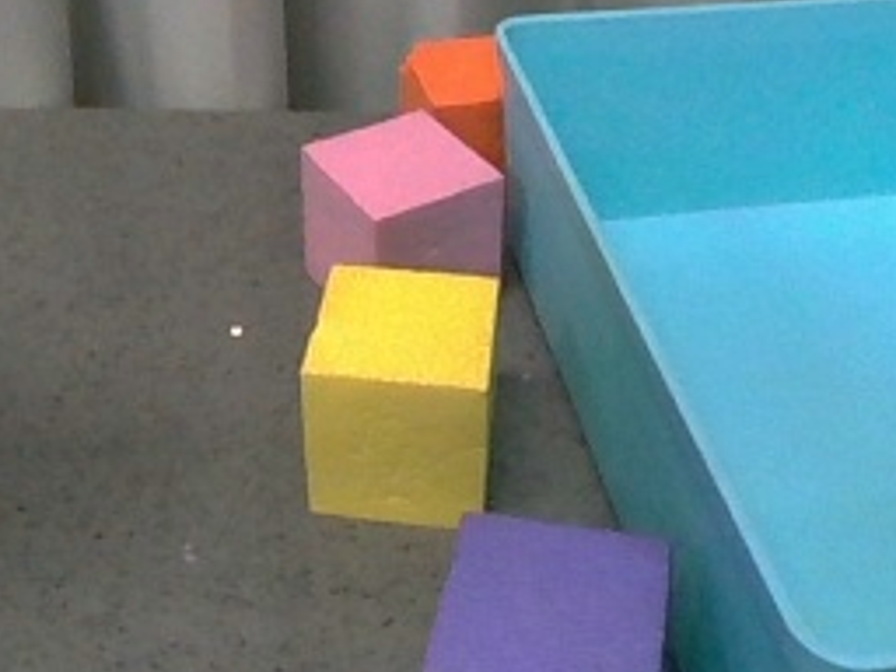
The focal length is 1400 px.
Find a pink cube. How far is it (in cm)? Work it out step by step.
Position in the image: (404, 194)
Endpoints: (306, 200), (502, 192)
Size in pixels = sqrt((502 - 306)^2 + (200 - 192)^2) = 196 px
True size: about 7.7 cm
Depth = focal length * true size / size in pixels = 1400 * 7.7 / 196 = 55.0 cm
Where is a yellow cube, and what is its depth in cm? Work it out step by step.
Position in the image: (397, 376)
Endpoints: (388, 520), (404, 272)
Size in pixels = sqrt((404 - 388)^2 + (520 - 272)^2) = 249 px
True size: about 8.1 cm
Depth = focal length * true size / size in pixels = 1400 * 8.1 / 249 = 45.5 cm
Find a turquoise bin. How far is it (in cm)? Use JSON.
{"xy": [855, 246], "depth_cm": 60.2}
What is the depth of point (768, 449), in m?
0.494
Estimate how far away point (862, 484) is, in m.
0.478
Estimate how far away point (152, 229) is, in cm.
62.0
